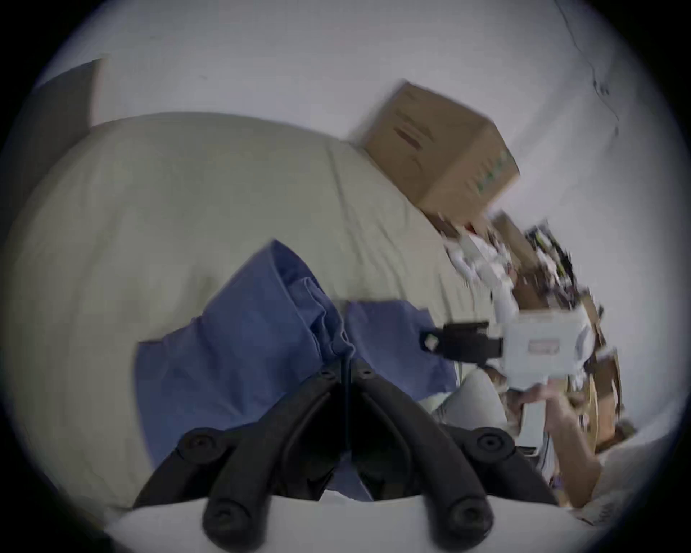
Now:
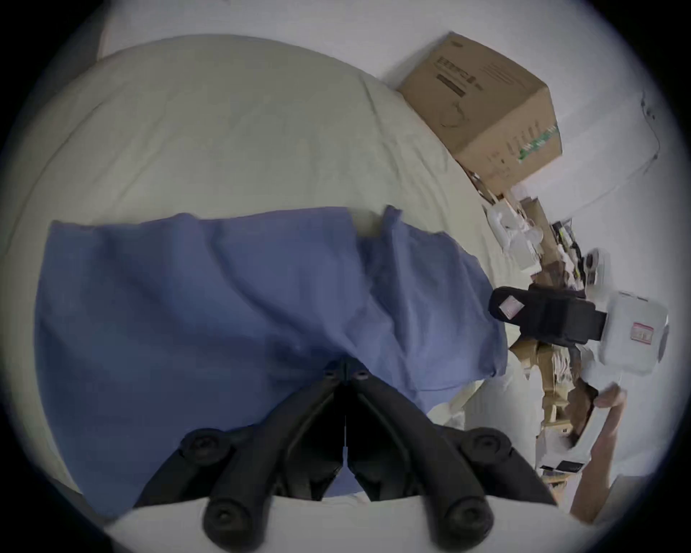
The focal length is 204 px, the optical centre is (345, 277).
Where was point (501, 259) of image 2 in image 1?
[463, 293]
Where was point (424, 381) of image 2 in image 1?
hidden
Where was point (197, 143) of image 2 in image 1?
[221, 269]
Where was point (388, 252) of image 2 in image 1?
[351, 329]
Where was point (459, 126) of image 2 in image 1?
[418, 177]
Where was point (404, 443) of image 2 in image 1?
on the gripper
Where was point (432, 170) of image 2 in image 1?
[391, 237]
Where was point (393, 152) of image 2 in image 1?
[356, 235]
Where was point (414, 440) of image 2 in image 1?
on the gripper
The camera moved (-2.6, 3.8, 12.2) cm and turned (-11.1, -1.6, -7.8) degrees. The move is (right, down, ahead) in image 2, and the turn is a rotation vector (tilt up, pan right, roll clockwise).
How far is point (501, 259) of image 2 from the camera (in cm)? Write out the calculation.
Match in image 1: (463, 293)
Lens distortion: too large to triangulate
Estimated depth ≈ 42.0 cm
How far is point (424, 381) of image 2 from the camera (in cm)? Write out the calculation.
Match in image 1: hidden, so can't triangulate
Estimated depth ≈ 14.3 cm
